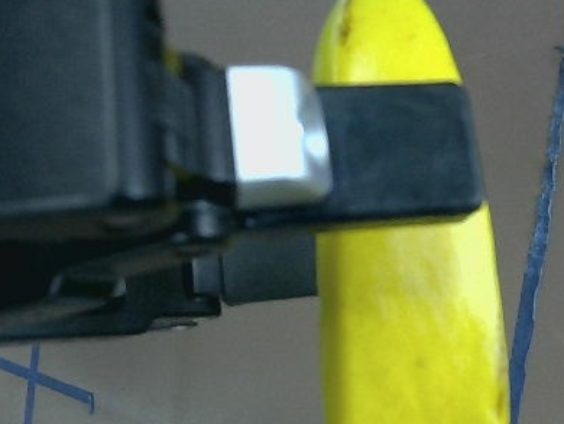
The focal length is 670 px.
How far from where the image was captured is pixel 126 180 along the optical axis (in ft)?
0.23

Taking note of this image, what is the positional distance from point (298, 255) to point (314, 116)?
8.4 cm

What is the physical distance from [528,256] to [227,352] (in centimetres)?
22.2

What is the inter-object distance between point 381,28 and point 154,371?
435 millimetres

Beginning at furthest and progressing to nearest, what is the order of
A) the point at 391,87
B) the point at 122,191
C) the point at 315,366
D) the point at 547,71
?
the point at 315,366
the point at 547,71
the point at 391,87
the point at 122,191

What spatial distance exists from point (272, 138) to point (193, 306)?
9.2 cm

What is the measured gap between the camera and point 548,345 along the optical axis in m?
0.35

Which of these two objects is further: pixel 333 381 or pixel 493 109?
pixel 493 109

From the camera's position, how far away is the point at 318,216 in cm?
9.6

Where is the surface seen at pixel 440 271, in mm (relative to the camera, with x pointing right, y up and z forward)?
(27, -10, 113)

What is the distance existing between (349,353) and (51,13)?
0.07 meters

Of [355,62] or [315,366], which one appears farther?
[315,366]

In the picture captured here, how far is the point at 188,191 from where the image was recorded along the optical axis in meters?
0.09

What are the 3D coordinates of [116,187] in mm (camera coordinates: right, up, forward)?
(-17, 2, 70)

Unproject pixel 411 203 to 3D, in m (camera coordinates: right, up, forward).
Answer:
(0.019, 0.001, 0.098)

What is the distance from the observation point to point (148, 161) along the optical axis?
0.07 metres

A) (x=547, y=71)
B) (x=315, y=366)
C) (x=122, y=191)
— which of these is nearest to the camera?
(x=122, y=191)

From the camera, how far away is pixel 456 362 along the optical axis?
0.364 feet

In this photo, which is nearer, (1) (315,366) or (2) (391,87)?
(2) (391,87)

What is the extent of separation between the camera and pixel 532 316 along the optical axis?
359 millimetres

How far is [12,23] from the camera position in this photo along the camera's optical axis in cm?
7.3

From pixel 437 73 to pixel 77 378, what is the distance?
50.4 centimetres

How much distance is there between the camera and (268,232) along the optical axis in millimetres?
97
